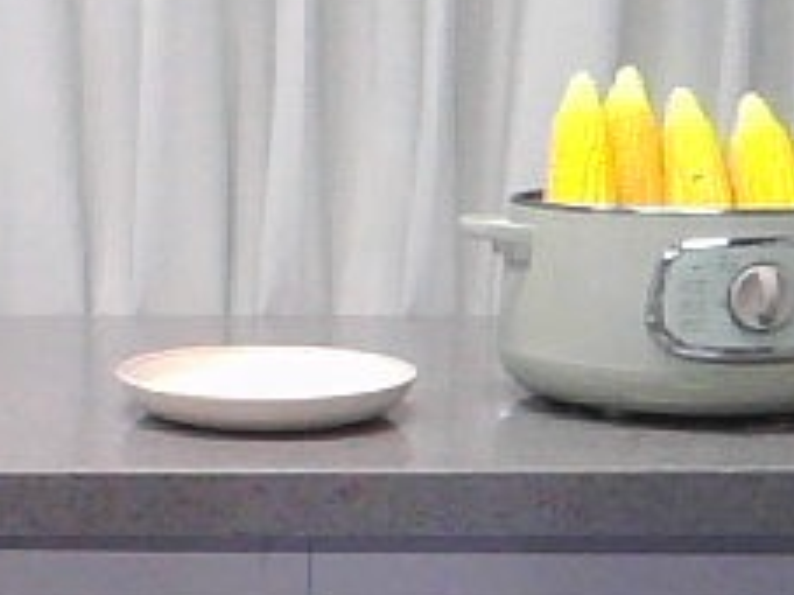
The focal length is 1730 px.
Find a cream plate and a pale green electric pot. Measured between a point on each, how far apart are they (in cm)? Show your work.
Cream plate: at (267, 390), depth ≈ 109.2 cm
Pale green electric pot: at (694, 309), depth ≈ 101.6 cm
Offset in the image plane ≈ 25.1 cm
Depth offset = 109.2 - 101.6 = 7.6 cm
Distance = √(offset in the image plane² + depth offset²) = √(25.1² + 7.6²) = 26.2 cm
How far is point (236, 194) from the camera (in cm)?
156.6
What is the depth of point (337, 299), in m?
1.587
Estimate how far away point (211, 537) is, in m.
0.953
